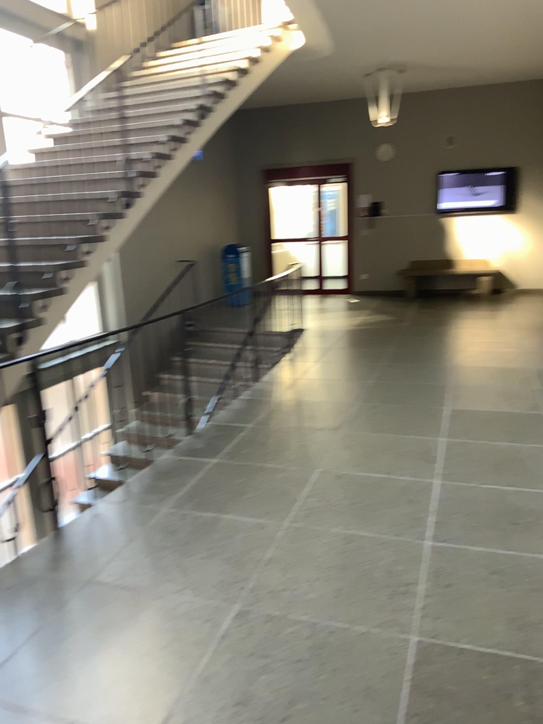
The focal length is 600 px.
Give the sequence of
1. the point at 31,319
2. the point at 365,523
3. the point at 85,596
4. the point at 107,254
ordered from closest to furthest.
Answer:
the point at 85,596 → the point at 365,523 → the point at 31,319 → the point at 107,254

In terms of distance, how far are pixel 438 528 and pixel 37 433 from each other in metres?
2.03

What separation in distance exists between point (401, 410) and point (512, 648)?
2638 millimetres

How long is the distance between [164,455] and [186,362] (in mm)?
973

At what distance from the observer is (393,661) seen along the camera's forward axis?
2.07 m

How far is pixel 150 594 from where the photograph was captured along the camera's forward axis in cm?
251

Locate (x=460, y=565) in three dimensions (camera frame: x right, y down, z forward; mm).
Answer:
(815, 890, 2602)

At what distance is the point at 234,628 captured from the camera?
7.48ft

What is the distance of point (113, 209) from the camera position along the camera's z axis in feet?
15.5

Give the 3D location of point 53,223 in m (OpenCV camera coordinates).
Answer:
(-1.67, -1.04, 4.58)

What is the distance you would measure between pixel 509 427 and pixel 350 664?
2618 mm

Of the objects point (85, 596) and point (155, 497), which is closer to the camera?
point (85, 596)

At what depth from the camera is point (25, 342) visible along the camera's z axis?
3742 mm

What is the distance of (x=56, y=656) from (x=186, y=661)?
0.48 meters

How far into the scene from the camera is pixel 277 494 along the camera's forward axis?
11.0 feet

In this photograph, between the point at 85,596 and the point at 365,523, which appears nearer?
the point at 85,596

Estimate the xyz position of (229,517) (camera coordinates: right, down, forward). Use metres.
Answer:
(-0.23, 0.82, 3.12)

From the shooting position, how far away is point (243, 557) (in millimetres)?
2750

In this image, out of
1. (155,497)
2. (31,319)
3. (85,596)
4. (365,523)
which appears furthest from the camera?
(31,319)

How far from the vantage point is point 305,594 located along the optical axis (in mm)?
2465

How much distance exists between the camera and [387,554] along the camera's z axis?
2.72 metres

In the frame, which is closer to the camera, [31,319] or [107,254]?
[31,319]

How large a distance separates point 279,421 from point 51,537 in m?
1.97
